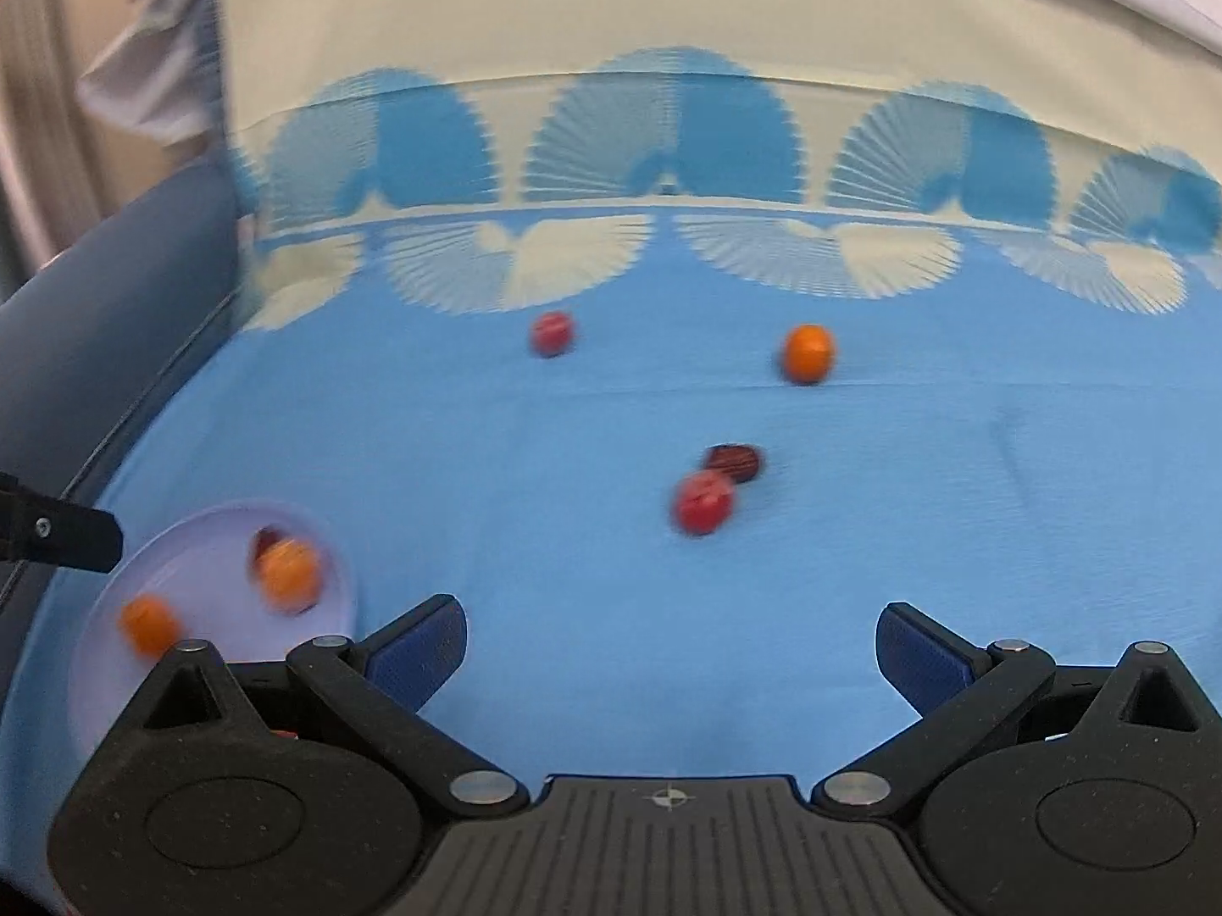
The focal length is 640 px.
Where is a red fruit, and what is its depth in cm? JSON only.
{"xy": [702, 504], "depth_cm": 31.6}
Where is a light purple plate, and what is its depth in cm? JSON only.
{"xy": [194, 566], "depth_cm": 29.6}
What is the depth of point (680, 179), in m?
0.570
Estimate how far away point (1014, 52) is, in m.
0.480
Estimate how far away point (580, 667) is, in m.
0.268
